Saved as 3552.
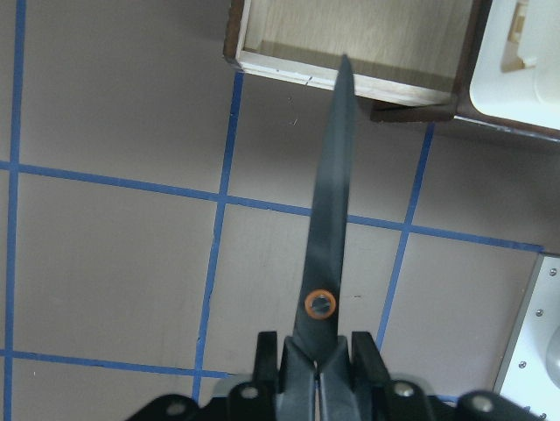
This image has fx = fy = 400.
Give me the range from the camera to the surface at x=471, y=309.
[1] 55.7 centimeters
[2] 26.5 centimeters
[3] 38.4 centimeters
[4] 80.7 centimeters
1
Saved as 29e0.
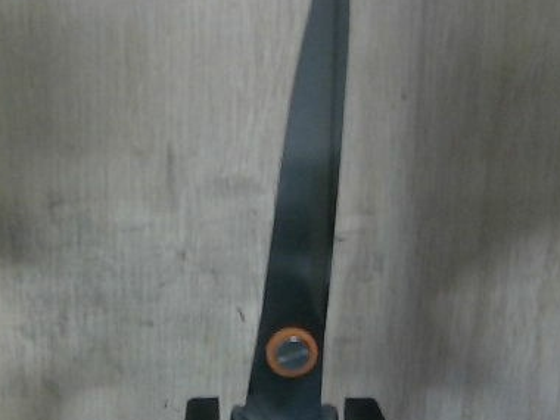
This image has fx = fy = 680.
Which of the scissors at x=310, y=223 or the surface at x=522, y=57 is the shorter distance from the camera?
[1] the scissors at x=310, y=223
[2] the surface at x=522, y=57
1
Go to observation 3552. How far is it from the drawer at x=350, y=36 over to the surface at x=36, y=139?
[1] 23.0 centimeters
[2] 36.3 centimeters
2
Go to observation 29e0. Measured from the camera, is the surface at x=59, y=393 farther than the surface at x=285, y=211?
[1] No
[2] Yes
2
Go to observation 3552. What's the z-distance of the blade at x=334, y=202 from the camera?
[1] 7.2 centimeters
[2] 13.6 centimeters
2
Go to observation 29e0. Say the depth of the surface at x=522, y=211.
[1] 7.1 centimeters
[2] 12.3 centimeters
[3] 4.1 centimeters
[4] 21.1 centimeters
4
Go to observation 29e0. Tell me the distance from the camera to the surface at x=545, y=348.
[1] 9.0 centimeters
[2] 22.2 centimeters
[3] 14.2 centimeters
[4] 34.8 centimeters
2
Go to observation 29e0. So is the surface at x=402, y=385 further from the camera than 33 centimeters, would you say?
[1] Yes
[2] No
2
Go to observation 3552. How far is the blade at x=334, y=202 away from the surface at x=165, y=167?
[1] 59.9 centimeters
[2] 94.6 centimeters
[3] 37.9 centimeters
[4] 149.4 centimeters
3
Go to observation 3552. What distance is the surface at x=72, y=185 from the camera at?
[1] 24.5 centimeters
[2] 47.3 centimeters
2
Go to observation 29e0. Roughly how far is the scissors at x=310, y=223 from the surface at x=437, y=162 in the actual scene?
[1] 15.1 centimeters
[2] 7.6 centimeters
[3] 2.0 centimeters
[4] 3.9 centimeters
2
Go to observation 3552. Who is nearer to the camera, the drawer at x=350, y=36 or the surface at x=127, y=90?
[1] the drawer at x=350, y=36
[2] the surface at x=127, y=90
1
